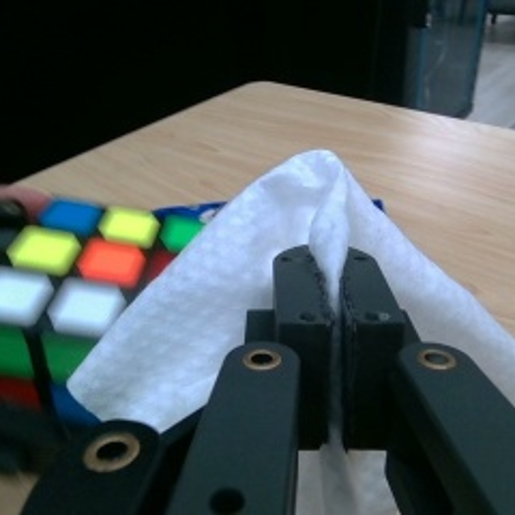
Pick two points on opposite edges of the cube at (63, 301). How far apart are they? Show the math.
Actual size ≈ 6.3 cm
Opposite edges: (10, 399), (115, 207)
Size in the image = √((115 - 10)² + (399 - 207)²) = 219 px
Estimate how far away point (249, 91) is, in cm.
62.0
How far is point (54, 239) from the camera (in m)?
0.135
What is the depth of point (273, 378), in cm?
6.5
